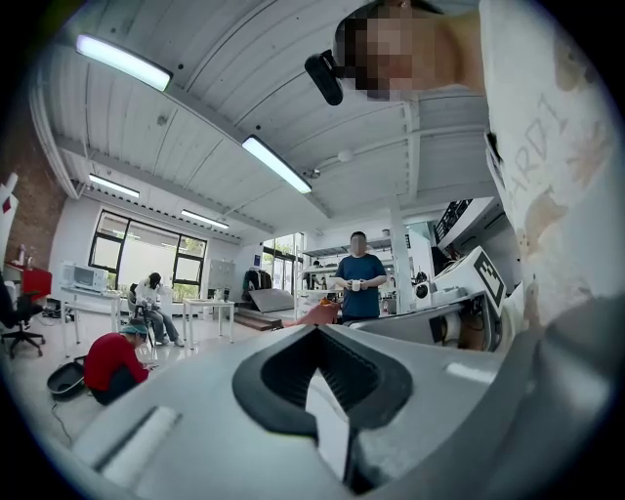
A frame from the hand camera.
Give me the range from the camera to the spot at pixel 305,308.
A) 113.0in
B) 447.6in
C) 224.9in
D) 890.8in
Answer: A)
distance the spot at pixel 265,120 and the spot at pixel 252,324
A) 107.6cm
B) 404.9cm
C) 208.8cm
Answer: B)
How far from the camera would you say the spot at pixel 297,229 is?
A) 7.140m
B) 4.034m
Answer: B)
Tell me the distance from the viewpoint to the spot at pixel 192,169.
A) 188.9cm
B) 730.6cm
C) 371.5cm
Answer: A)
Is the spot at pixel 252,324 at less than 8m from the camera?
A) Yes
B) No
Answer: A)
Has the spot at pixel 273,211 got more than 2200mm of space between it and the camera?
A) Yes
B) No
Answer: A)
